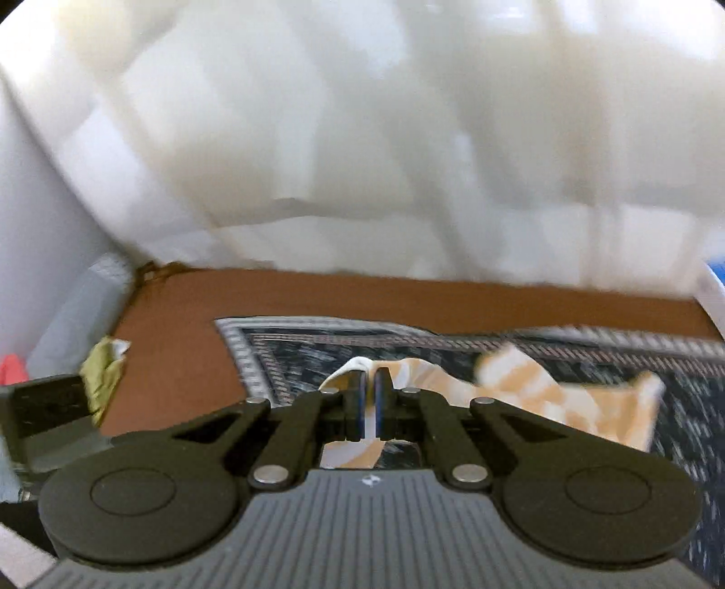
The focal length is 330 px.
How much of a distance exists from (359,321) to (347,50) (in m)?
0.341

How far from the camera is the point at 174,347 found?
55.6 cm

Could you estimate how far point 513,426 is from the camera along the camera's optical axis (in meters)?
0.075

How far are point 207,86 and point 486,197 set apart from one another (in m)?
0.410

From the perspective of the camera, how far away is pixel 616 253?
1.178 feet

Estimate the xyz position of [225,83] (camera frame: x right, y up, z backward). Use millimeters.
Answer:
(-193, 284, -365)

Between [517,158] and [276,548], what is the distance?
15.49 inches

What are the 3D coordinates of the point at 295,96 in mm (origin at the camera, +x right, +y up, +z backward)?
(-90, 241, -359)

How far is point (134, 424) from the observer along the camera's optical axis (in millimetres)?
445

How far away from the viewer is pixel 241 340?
51.0 cm

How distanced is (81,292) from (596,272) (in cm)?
108.5

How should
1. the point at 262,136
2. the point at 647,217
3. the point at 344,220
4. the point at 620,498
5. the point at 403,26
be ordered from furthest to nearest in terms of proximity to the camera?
the point at 344,220 → the point at 262,136 → the point at 647,217 → the point at 403,26 → the point at 620,498

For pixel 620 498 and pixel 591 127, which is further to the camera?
pixel 591 127

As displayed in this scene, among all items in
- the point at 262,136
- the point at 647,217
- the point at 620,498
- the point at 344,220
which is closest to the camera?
the point at 620,498

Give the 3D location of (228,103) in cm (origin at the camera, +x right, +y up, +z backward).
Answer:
(-19.6, 26.6, -39.3)

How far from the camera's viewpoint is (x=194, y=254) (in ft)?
2.385

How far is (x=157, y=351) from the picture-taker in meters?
0.561

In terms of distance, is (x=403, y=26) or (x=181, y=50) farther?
(x=181, y=50)

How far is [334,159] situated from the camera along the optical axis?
1.384 ft

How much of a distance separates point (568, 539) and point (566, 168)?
383 mm

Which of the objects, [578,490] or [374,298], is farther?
[374,298]

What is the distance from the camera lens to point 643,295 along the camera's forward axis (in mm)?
349

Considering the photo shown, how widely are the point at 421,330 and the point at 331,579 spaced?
388 millimetres
